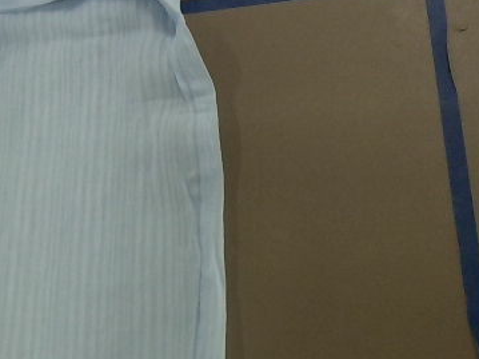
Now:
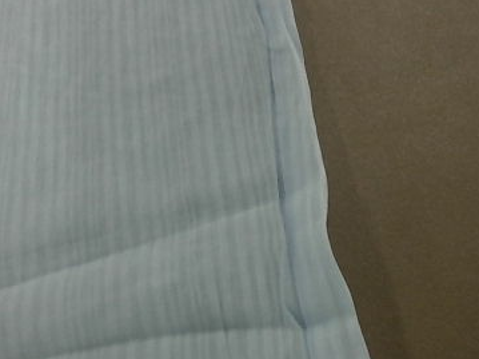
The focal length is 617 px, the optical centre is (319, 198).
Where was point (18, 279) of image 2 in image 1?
out of view
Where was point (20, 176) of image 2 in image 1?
[5, 358]
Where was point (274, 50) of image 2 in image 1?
[205, 275]
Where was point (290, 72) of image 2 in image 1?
[213, 301]
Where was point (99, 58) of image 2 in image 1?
[71, 256]
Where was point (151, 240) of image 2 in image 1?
out of view
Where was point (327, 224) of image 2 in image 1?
out of view
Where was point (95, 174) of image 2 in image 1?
out of view
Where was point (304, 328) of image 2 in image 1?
out of view
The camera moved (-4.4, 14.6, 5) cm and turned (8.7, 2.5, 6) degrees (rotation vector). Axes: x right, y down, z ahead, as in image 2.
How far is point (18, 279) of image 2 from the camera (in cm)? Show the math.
Match in image 1: out of view, so can't triangulate
Depth ≈ 21.0 cm
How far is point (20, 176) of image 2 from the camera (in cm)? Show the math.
Match in image 1: (5, 358)
Lens distortion: small
Corrected for the turn = (5, 358) rotated by (-8.7, -2.5, -6) degrees = (-24, 505)
Shift in y = 505 - 176 = 329 px
Pixels from centre = 505 - 198 = 307 px
Depth = (focal length · move down - pixels from centre · move ahead) / shift = (617 · 14.6 - 307 · 5) / 329 = (9008.2 - 1535) / 329 = 7473.2 / 329 = 22.7 cm
